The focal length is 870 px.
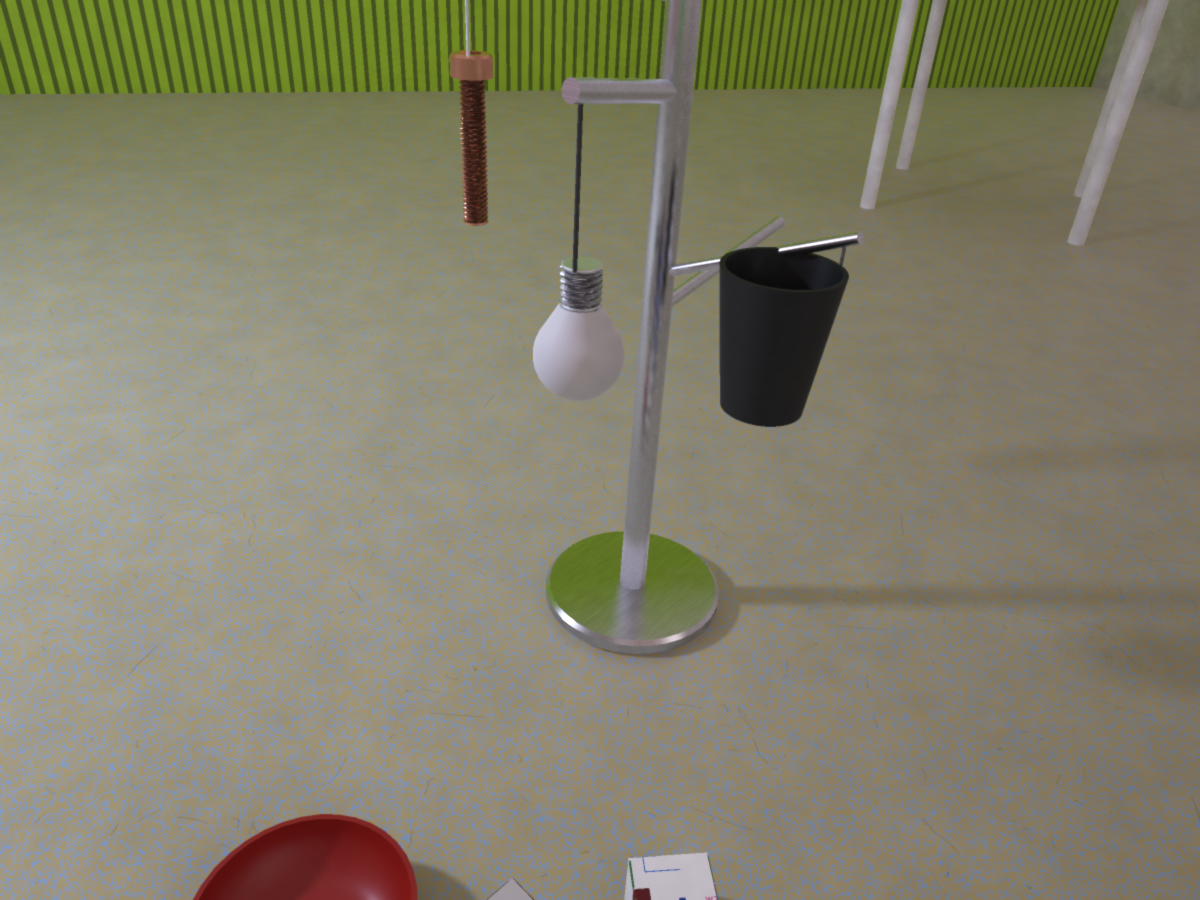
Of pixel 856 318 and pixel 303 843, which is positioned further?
pixel 856 318

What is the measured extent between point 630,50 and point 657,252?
238.8 cm

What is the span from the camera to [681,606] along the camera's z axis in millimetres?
687

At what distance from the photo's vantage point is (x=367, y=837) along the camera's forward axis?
19.49 inches

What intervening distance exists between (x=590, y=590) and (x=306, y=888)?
0.293m

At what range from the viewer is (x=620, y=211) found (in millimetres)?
1628

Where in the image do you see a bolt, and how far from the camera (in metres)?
(473,130), 0.643 metres

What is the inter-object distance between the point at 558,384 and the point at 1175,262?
146.6cm

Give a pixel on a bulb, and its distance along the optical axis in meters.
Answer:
(579,337), 0.517 meters

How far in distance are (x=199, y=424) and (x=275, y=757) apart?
0.462 metres

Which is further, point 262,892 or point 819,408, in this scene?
point 819,408

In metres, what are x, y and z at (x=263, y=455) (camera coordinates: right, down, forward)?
(-0.334, 0.005, 0.867)

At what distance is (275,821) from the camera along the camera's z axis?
20.74 inches

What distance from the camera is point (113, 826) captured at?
51.9 centimetres

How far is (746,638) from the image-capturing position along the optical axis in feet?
2.231

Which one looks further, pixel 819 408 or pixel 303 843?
pixel 819 408

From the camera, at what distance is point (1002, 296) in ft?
4.414

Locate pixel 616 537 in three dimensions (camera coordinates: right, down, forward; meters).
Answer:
(0.014, 0.076, 0.759)

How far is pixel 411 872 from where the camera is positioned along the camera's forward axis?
1.545 feet
